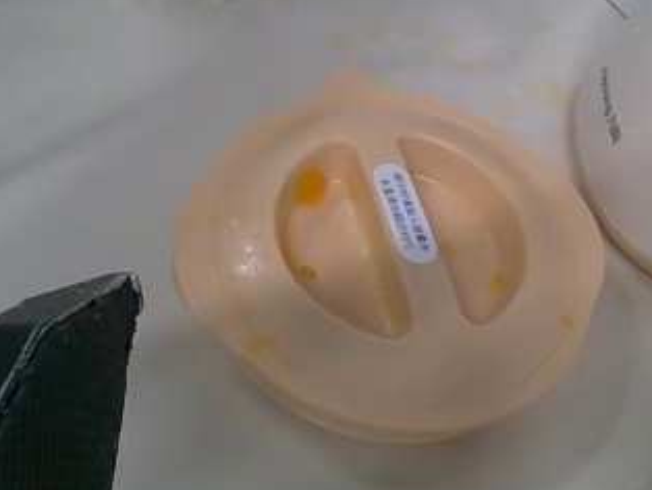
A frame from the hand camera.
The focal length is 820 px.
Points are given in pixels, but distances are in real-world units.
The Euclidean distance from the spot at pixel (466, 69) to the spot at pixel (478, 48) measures 0.016 m.
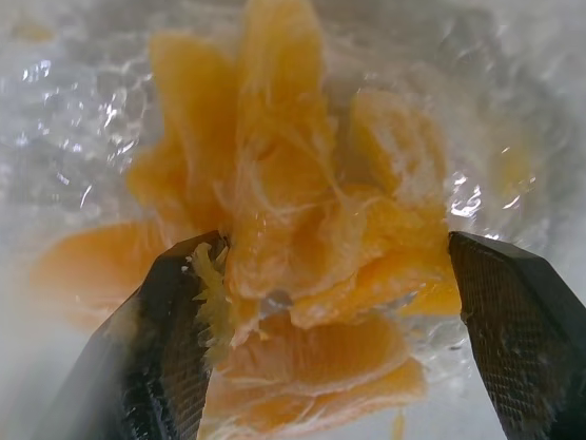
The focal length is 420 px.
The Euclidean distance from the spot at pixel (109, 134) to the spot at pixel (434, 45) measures 0.076 m.
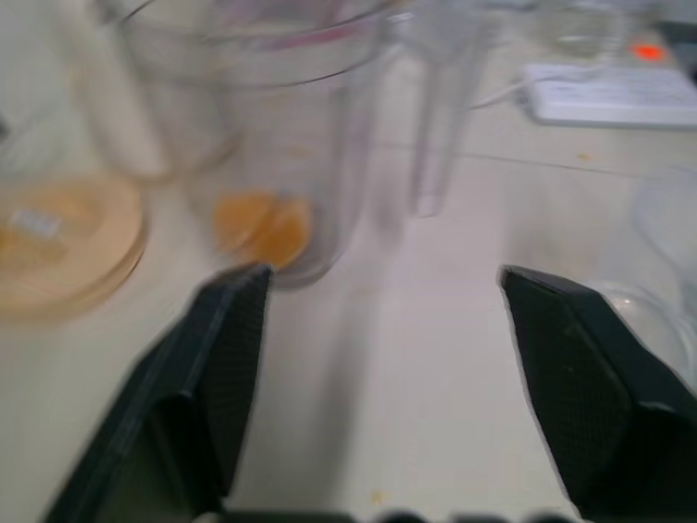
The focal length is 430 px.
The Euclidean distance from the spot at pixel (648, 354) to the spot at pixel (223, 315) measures 0.064 m.
